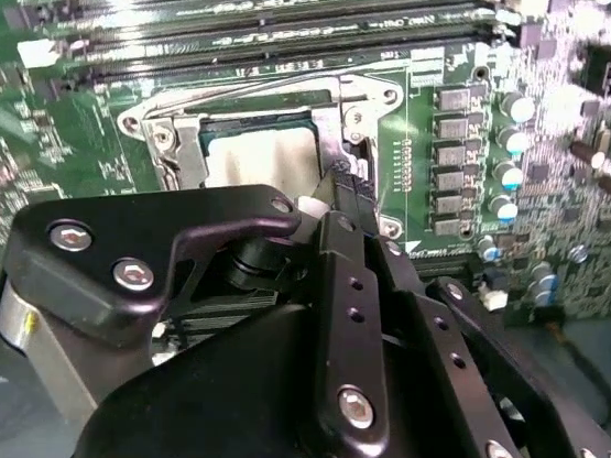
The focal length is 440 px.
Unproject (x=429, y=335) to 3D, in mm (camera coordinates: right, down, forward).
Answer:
(25, 21, 86)

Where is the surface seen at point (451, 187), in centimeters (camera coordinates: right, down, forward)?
(5.6, -1.6, 16.5)

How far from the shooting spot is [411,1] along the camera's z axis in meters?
0.14

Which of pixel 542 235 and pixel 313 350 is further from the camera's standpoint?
pixel 542 235

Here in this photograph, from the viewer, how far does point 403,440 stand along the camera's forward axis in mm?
69

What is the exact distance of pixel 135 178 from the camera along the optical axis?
0.562 feet

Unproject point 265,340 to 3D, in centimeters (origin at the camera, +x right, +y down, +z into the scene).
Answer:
(-0.7, 2.0, 7.7)

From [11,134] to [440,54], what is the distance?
15.8 cm

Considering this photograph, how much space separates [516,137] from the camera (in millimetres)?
153

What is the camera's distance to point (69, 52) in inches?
5.34

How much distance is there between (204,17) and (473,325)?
12.1 centimetres

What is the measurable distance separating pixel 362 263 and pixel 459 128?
75 mm

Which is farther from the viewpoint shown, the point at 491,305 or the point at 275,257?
the point at 491,305

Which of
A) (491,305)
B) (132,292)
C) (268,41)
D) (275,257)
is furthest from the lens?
(491,305)

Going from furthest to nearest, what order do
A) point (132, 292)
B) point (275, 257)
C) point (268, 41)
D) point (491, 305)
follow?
point (491, 305), point (268, 41), point (275, 257), point (132, 292)

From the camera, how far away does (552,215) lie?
0.18 metres

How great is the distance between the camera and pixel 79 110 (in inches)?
6.18

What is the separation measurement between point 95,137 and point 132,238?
10.3cm

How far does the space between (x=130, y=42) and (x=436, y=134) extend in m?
0.11

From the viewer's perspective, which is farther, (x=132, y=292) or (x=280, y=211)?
(x=280, y=211)

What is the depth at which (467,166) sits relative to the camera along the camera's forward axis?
166 millimetres

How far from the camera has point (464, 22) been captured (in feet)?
0.45
